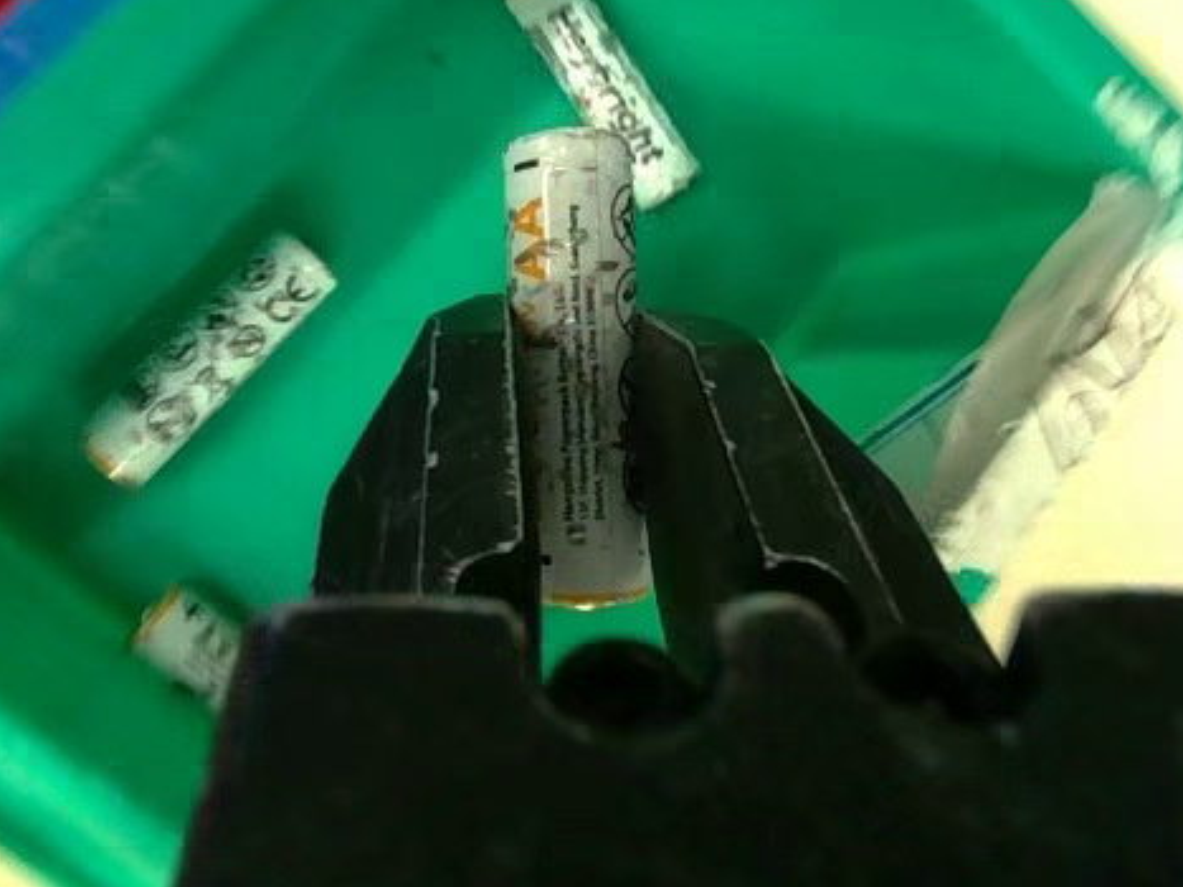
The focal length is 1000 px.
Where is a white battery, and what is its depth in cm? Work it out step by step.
Pixel: (550, 3)
Edge pixels: (570, 101), (631, 60)
Apparent size = √((631 − 570)² + (101 − 60)²) = 73 px
Physical size ≈ 1.3 cm
Distance from the camera = focal length × physical size / apparent size = 1000 × 1.3 / 73 = 17.8 cm
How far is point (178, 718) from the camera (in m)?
0.155
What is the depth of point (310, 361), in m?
0.184
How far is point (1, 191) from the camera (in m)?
0.102
